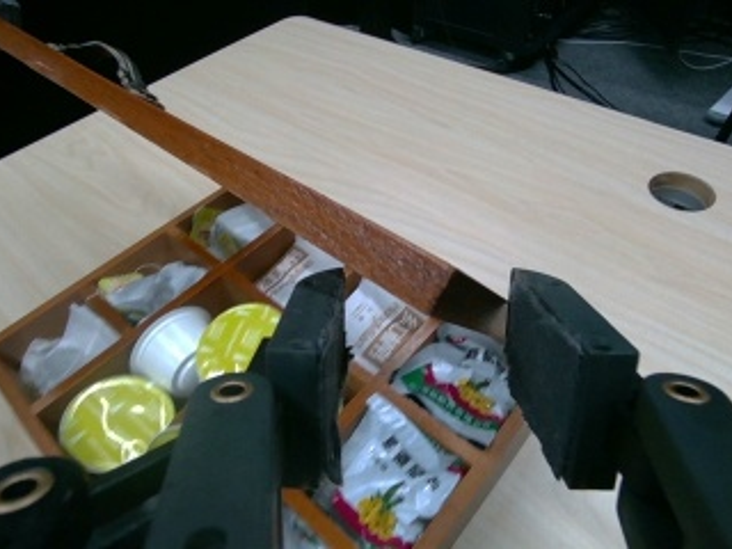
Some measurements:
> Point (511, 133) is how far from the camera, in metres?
0.463 metres
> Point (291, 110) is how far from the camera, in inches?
20.6 inches
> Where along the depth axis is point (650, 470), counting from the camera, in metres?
0.065 metres
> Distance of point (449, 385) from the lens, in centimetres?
24.5 centimetres
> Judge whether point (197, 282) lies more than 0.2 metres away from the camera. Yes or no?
yes
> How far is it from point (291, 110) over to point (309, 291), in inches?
18.6 inches
